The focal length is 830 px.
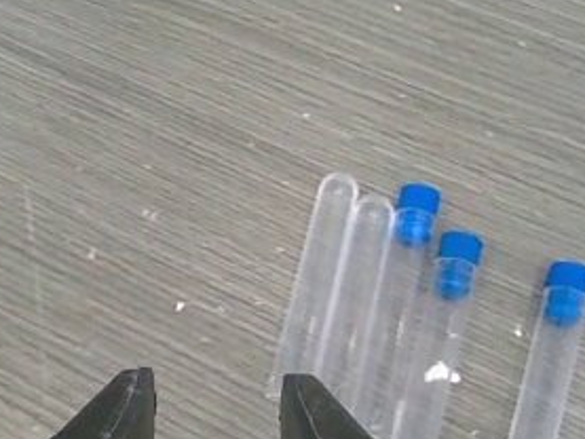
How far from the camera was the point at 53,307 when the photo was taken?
0.26 meters

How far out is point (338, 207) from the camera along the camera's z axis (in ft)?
0.88

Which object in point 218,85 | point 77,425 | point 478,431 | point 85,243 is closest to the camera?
point 77,425

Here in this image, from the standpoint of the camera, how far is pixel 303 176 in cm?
27.7

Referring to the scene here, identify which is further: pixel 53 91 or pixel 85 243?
pixel 53 91

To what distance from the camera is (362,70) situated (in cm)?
29.2

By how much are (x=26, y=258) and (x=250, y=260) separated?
7.4 cm

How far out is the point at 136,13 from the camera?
0.996ft

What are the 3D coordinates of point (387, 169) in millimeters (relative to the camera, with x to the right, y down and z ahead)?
(31, -16, 277)

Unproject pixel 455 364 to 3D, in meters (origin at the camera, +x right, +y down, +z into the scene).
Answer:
(0.048, 0.043, 0.249)

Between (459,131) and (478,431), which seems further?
(459,131)

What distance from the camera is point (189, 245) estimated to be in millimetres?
268

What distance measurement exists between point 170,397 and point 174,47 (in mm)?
125

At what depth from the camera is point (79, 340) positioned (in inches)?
10.07

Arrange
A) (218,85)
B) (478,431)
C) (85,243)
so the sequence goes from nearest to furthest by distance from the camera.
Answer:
(478,431) < (85,243) < (218,85)

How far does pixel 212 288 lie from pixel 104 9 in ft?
0.38

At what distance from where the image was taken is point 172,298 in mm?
261

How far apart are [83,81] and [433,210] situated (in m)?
0.13

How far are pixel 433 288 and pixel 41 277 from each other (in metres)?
0.12

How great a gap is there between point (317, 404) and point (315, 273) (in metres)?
0.14

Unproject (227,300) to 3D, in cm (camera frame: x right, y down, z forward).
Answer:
(-2.1, 2.6, 26.0)

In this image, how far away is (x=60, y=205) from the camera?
0.899ft

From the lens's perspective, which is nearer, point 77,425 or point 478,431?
point 77,425
